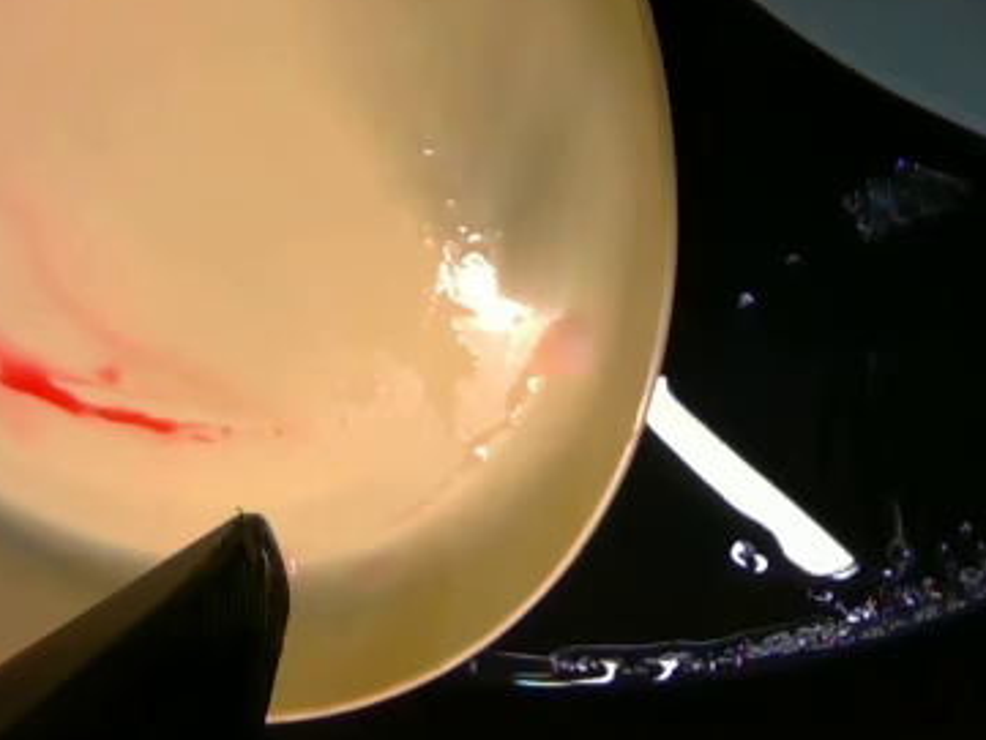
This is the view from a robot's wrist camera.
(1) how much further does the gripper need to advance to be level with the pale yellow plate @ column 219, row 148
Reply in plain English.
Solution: In the gripper's forward direction, the gap from the tips to the pale yellow plate @ column 219, row 148 measures 5.3 cm.
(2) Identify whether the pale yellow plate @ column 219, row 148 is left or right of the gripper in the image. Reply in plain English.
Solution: Relative to my fingers, the pale yellow plate @ column 219, row 148 is on my left.
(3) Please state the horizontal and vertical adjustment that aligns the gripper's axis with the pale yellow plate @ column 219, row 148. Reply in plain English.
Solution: The sideways and vertical offset from the gripper's axis to the pale yellow plate @ column 219, row 148 is 6.1 cm to the left and 3.1 cm up.
